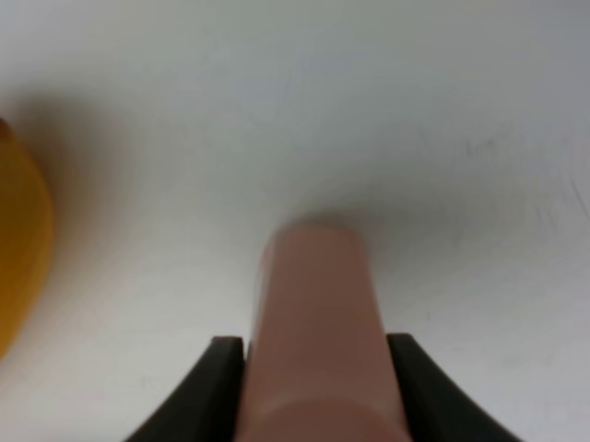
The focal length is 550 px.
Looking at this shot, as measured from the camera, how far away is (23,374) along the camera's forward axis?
0.181 meters

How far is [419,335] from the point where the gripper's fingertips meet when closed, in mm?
66

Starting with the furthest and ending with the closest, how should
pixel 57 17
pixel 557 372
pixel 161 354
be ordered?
pixel 161 354 > pixel 57 17 > pixel 557 372

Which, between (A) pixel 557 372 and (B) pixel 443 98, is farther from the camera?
(B) pixel 443 98

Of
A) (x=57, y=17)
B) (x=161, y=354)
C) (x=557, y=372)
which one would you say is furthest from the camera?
(x=161, y=354)

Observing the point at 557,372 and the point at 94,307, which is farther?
the point at 94,307

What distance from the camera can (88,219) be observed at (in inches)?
6.54

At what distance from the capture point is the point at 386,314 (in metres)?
0.174

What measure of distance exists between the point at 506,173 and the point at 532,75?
28 millimetres

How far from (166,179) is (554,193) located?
0.370ft

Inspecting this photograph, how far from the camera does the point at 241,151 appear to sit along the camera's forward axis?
15.9cm

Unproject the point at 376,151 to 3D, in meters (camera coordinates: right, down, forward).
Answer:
(0.023, -0.021, 0.159)

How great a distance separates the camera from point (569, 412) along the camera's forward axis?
9.5 cm

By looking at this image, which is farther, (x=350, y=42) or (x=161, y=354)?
(x=161, y=354)

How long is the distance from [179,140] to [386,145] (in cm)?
5.9

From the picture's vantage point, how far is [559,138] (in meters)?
0.158

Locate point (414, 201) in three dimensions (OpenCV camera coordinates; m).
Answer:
(0.035, -0.007, 0.163)

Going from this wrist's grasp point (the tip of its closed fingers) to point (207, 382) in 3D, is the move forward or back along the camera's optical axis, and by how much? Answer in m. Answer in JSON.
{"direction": "back", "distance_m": 0.027}

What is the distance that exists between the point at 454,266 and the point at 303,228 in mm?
48

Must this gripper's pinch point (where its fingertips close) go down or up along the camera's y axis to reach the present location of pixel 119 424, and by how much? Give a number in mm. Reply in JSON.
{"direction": "down", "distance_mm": 35}

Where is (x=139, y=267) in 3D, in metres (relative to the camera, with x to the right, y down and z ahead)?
(-0.047, 0.013, 0.170)

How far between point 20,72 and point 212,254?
73 mm

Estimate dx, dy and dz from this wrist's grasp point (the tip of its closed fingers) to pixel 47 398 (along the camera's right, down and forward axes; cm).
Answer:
(-4.5, -0.2, -2.7)

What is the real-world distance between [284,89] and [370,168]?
33 millimetres

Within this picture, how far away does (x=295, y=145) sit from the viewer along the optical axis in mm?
158

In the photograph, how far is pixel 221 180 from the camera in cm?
16.2

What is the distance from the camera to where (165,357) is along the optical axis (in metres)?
0.179
